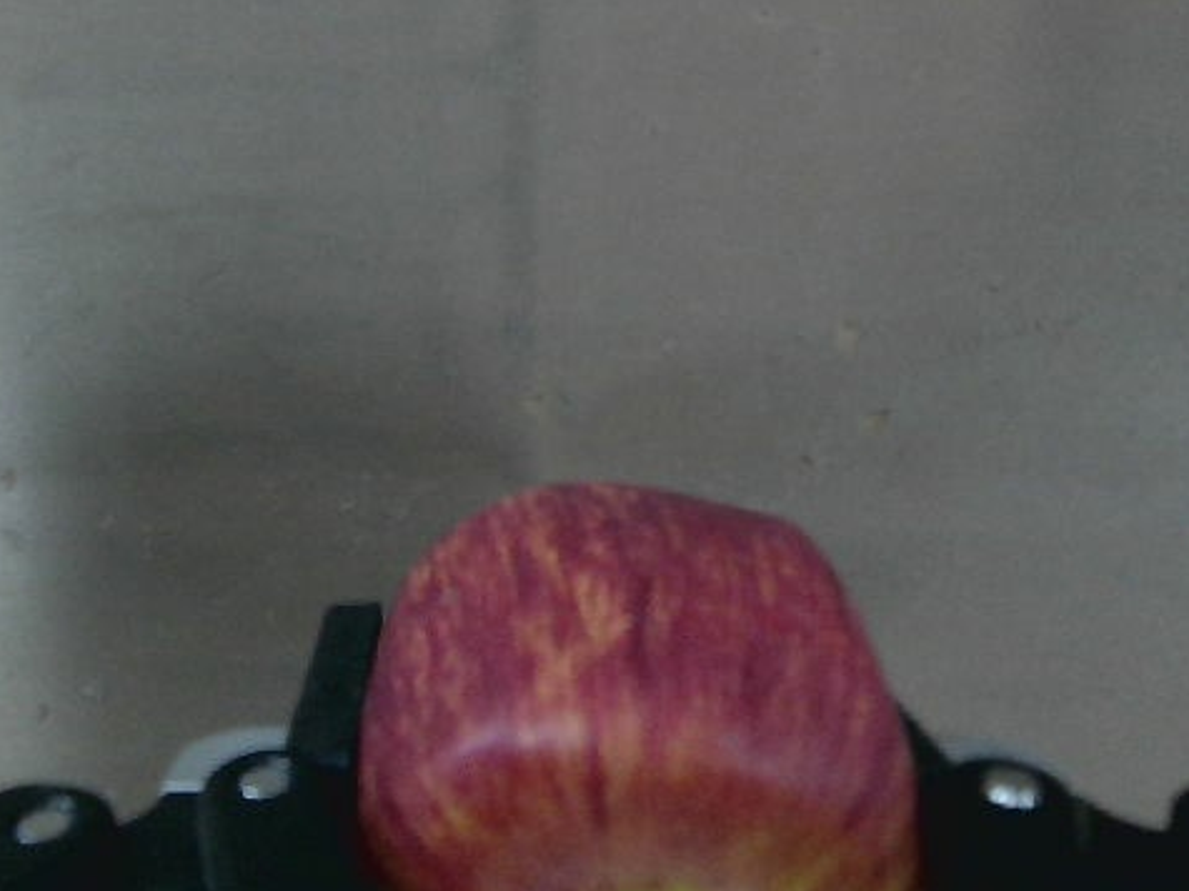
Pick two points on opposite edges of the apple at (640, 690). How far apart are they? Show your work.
Real span ≈ 5.4 cm
Endpoints: (369, 690), (887, 690)
Span in pixels = 887 - 369 = 518 px
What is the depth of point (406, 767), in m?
0.112
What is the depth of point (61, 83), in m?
0.182
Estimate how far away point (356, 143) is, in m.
0.181
